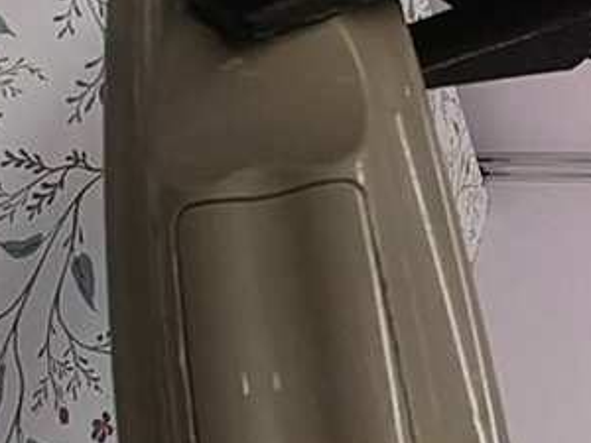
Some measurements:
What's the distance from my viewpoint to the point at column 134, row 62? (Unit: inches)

3.7 inches

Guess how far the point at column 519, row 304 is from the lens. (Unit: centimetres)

80.3 centimetres

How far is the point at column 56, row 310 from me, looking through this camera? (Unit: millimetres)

320 millimetres

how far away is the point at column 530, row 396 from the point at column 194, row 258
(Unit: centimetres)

72.3 centimetres

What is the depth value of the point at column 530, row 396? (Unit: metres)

0.716 metres

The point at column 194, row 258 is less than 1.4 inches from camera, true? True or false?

false

